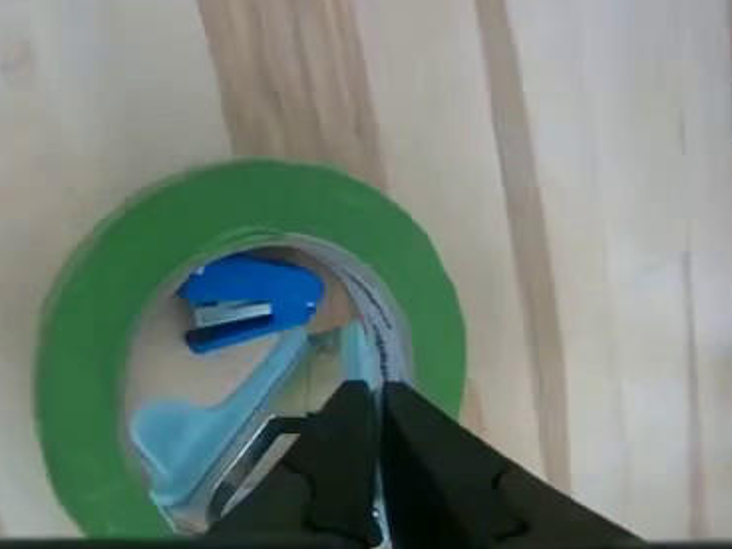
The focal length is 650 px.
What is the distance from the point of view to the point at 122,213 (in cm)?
14.7

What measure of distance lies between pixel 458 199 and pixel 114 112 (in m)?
0.110

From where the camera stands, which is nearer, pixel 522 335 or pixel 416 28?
pixel 416 28

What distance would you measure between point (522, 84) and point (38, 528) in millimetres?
202

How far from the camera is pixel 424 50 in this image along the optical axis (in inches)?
8.06

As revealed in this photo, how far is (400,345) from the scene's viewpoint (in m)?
0.186

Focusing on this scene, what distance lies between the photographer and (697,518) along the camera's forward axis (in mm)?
297

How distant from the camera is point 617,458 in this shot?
26.8 cm

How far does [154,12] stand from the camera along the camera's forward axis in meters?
0.167

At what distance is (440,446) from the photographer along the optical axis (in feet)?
0.262

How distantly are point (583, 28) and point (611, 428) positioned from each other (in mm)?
153

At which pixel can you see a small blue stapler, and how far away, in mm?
[251,301], 168 mm

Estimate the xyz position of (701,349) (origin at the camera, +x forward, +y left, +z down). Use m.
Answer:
(0.282, -0.142, 0.032)

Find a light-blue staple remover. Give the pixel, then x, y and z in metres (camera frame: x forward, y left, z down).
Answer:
(213, 442), at (0.157, 0.038, 0.042)

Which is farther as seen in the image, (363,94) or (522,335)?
(522,335)

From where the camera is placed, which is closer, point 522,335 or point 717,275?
point 522,335

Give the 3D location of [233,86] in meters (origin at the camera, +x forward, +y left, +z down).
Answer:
(0.178, 0.037, -0.052)

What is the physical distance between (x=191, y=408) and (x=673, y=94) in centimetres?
21.3

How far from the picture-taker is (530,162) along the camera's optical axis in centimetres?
22.8
